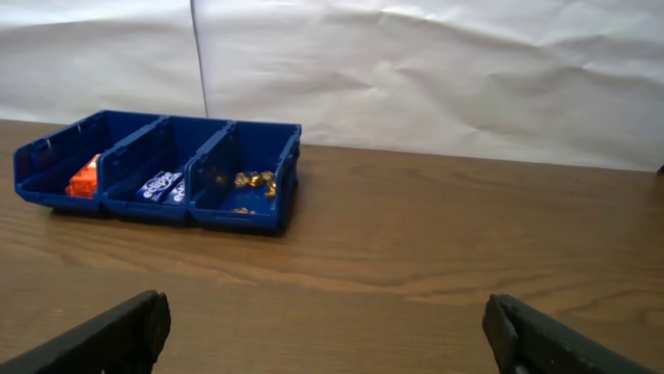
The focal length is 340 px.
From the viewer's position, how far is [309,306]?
30.6cm

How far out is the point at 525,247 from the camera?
396 millimetres

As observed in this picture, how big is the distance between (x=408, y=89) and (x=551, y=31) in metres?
0.218

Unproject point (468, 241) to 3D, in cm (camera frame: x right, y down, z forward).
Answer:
(16.4, 6.1, 40.2)

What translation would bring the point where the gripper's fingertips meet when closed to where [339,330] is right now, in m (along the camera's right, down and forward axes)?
(0.008, 0.088, 0.187)

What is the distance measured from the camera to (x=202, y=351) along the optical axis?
0.263m

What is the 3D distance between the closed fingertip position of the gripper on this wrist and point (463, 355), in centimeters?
22.7

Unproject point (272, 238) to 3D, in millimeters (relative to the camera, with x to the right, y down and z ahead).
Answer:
(-66, 55, 386)

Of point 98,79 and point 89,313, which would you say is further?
point 98,79

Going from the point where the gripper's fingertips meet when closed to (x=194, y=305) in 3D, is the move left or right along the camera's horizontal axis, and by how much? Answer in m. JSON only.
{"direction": "left", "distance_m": 0.121}

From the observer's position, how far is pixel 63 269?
32.9 cm

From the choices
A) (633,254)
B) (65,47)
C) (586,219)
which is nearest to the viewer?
(633,254)

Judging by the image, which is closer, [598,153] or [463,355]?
[463,355]

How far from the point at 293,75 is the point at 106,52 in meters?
0.324

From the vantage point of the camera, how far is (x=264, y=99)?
582mm

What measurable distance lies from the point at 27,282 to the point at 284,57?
0.431m

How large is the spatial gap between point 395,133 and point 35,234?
0.512 metres

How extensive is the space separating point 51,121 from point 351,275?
2.237ft

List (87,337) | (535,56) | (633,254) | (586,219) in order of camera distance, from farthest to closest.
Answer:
(535,56) > (586,219) > (633,254) > (87,337)

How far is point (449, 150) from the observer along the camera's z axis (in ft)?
1.965

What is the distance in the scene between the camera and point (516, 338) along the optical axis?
0.084m

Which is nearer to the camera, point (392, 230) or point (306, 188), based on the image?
point (392, 230)

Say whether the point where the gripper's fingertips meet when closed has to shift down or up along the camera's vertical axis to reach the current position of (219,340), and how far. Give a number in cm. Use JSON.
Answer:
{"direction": "down", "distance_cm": 9.0}

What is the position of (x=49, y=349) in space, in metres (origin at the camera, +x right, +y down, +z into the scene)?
(-0.051, 0.029, 0.061)

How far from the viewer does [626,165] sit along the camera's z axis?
0.596 metres

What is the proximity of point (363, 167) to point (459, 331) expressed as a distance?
0.311 meters

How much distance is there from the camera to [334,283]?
333 millimetres
